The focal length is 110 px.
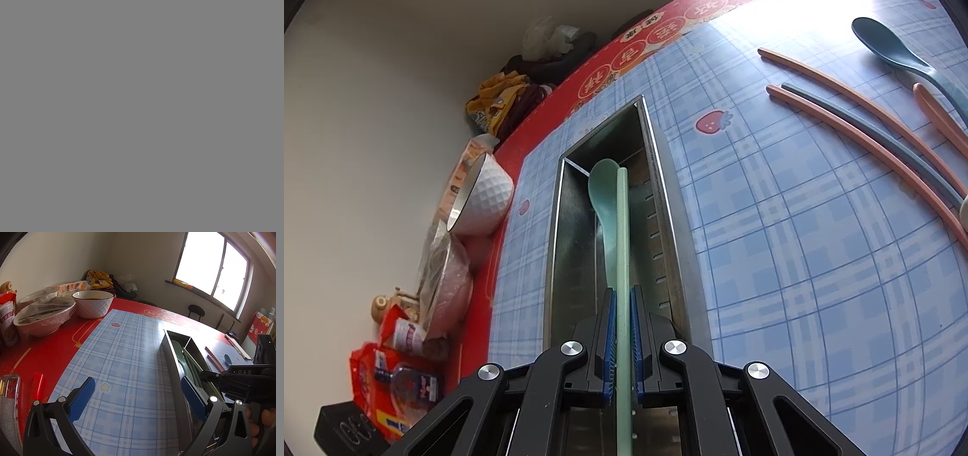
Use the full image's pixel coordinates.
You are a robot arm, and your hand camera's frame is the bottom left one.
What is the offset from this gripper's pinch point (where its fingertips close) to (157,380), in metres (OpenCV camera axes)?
(0.038, 0.029, 0.059)

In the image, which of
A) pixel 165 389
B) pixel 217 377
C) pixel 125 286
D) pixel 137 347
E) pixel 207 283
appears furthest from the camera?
pixel 207 283

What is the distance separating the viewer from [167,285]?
1098mm

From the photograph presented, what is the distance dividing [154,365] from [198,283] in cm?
155.1

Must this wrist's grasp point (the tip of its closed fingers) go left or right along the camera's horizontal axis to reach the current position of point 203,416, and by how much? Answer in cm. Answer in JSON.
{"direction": "right", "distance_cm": 4.9}

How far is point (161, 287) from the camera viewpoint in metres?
1.118

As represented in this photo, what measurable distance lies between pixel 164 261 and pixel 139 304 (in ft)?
2.953

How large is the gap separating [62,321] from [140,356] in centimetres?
20.9

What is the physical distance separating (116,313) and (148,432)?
38.6 centimetres

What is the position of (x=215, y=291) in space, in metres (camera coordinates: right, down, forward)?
(1.204, -0.851, 1.132)

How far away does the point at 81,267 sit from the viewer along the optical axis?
22.71 inches

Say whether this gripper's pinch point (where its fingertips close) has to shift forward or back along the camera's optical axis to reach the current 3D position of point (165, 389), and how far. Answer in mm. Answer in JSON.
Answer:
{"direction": "forward", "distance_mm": 46}

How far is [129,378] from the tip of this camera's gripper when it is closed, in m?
0.056

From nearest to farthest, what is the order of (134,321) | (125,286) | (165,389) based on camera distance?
(165,389) → (134,321) → (125,286)

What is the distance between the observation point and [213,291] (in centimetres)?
113.7

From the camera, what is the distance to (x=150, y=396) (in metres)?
0.160

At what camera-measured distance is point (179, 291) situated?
111.4cm

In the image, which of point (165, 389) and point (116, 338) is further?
point (116, 338)

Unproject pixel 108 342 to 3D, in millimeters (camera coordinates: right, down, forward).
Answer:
(-67, -11, 246)

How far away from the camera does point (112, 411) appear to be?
0.417 ft

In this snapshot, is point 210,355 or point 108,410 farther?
point 210,355

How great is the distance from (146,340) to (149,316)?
200 millimetres

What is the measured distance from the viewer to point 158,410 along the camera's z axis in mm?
142

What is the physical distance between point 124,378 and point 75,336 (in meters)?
0.164

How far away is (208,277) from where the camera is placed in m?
1.036

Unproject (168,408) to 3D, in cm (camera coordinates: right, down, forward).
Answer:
(5.1, 10.1, 14.6)

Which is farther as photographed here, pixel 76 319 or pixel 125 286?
pixel 125 286
